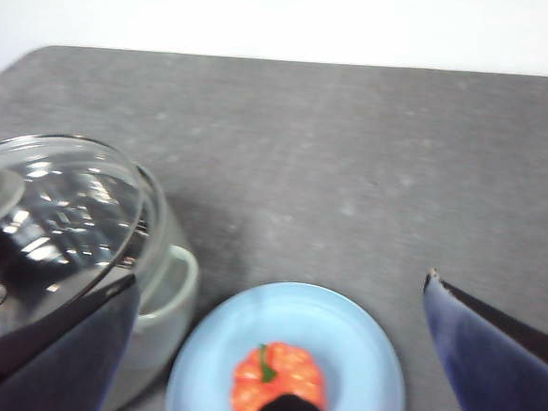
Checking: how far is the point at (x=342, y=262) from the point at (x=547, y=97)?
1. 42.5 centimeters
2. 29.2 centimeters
1. 42.5 centimeters
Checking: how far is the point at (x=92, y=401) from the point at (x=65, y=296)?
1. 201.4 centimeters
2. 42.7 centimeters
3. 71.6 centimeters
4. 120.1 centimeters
2. 42.7 centimeters
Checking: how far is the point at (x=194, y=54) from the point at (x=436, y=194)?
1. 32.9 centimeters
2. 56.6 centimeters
2. 56.6 centimeters
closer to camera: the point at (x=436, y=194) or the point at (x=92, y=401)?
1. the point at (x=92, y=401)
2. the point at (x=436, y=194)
1. the point at (x=92, y=401)
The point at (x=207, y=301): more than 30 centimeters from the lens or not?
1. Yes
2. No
1. Yes
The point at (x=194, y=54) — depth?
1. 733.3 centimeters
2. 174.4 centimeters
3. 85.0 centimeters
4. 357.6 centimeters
3. 85.0 centimeters
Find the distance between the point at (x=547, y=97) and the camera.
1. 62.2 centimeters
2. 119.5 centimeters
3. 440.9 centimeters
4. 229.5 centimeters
1. 62.2 centimeters
